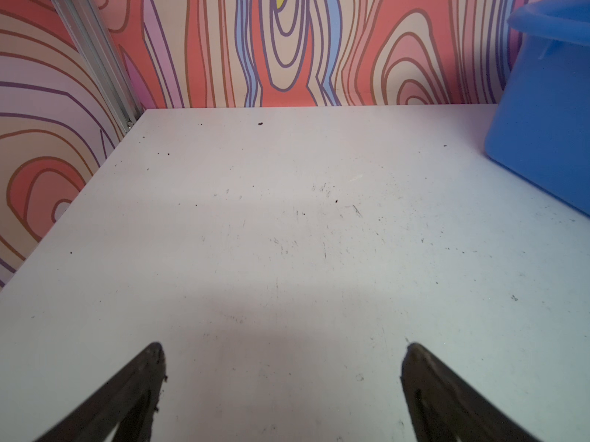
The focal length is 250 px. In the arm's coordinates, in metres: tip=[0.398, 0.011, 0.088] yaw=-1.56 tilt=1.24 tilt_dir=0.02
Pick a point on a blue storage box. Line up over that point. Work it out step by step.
Blue storage box: pixel (562, 129)
Going straight down, the gripper lands at: (287, 400)
Gap right in the picture: about 0.243 m
Gap up in the picture: about 0.168 m
Picture right, in the arm's axes = (cos(yaw), sin(yaw)) = (cos(-1.56), sin(-1.56)) = (0.011, -1.000)
Picture up, in the arm's axes = (-sin(yaw), cos(yaw)) = (1.000, 0.011)
Move = gap right * picture right + gap up * picture up = 0.243 * (0.011, -1.000) + 0.168 * (1.000, 0.011) = (0.171, -0.241) m
New position = tip + move = (0.398, 0.011) + (0.171, -0.241) = (0.569, -0.230) m
Length of the move = sqrt(0.171^2 + (-0.241)^2) = 0.296 m
Lined up before moving (within 0.02 m)? 0.296 >= 0.02, so no
